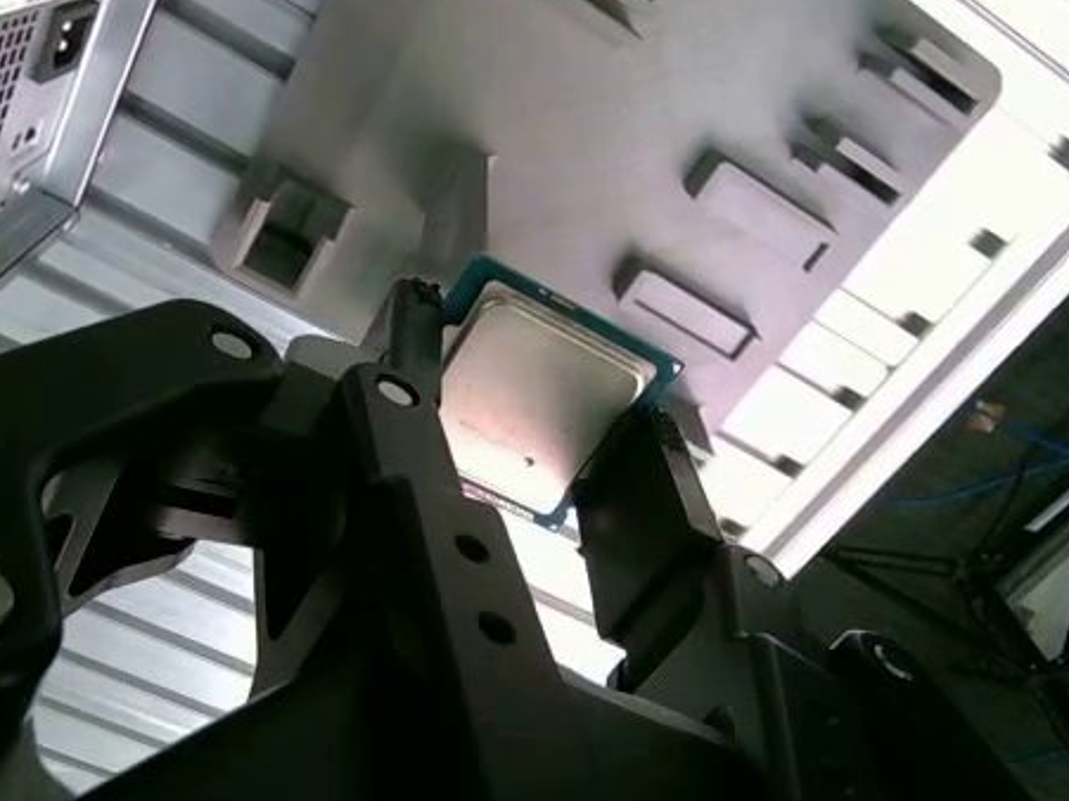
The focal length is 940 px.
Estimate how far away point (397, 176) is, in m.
0.346
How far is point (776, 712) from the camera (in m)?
0.089
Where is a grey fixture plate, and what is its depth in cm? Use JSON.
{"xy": [446, 46], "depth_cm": 32.1}
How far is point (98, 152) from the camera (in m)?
0.343
